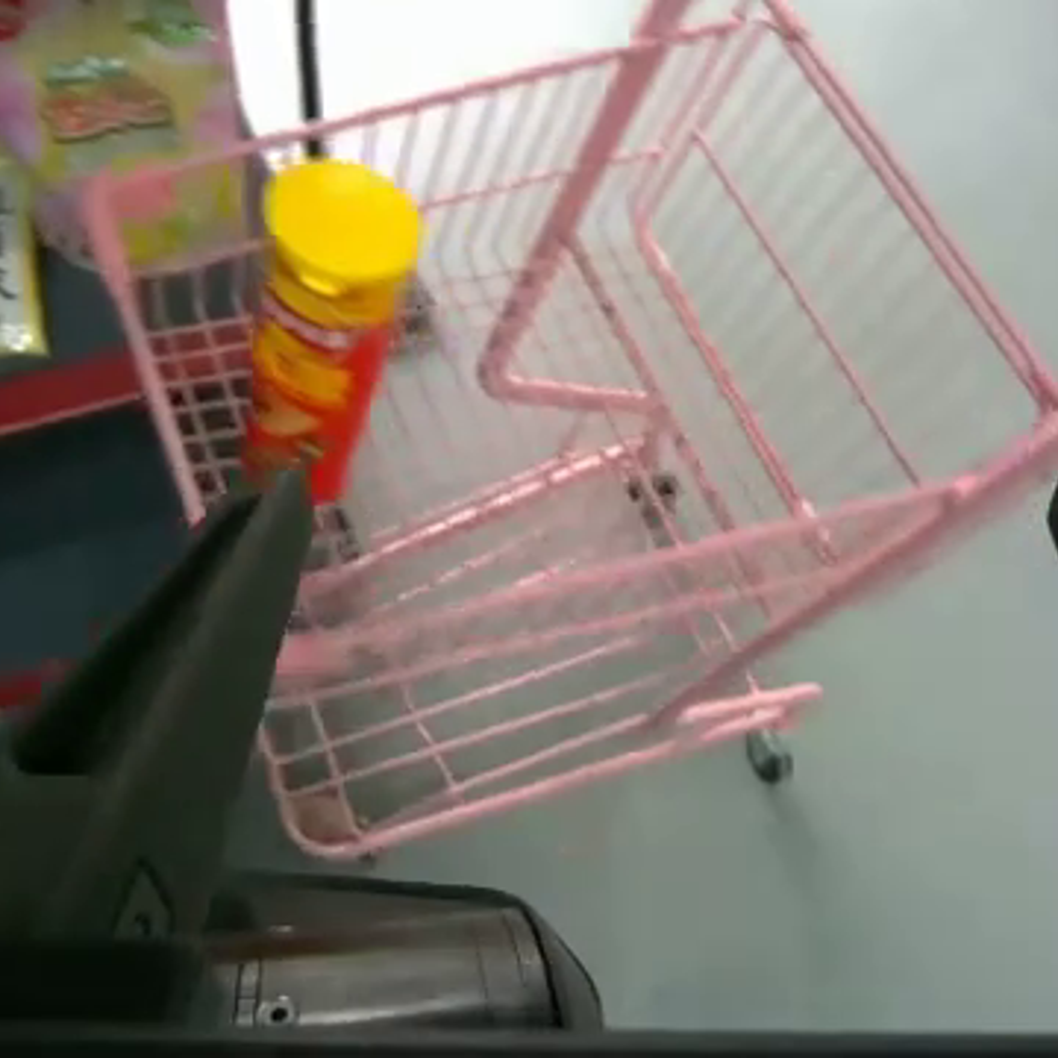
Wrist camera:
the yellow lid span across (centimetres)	6.5
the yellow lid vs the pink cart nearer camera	yellow lid
